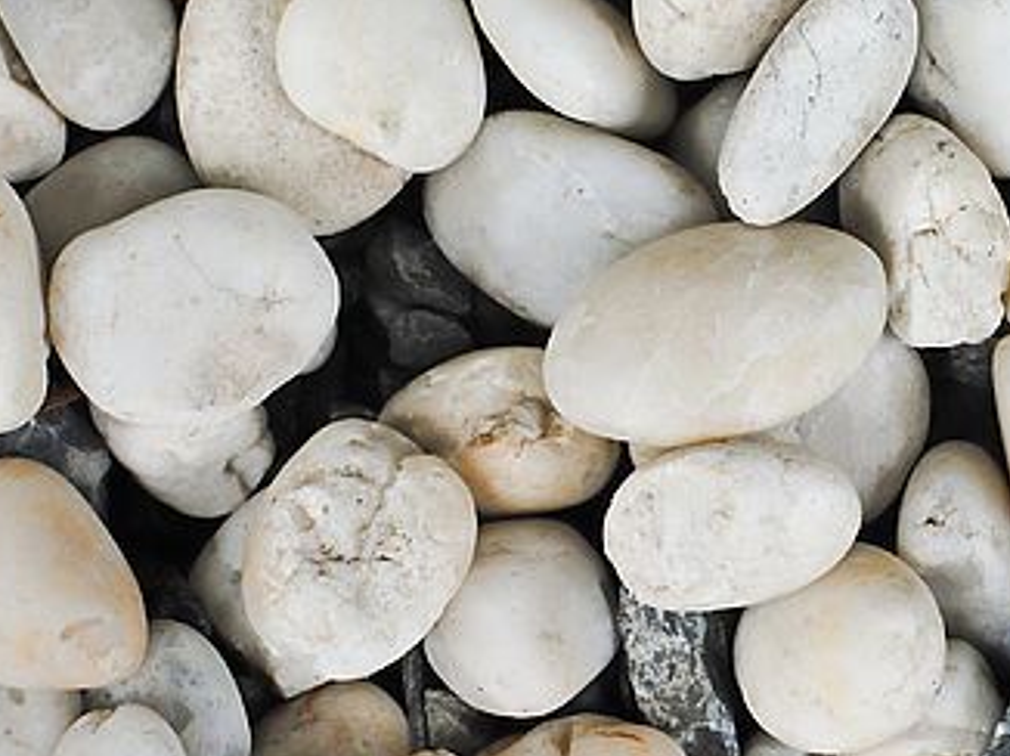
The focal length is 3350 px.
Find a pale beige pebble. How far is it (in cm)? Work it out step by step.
Pixel: (717, 333)
Endpoints: (546, 379), (884, 283)
Size in the image = sqrt((884 - 546)**2 + (379 - 283)**2) = 351 px
Actual size ~ 4.8 cm
Distance = focal length * actual size / size in the image = 3350 * 4.8 / 351 = 45.8 cm
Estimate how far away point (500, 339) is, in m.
0.50
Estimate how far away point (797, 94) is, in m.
0.46
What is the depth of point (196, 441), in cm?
47.8
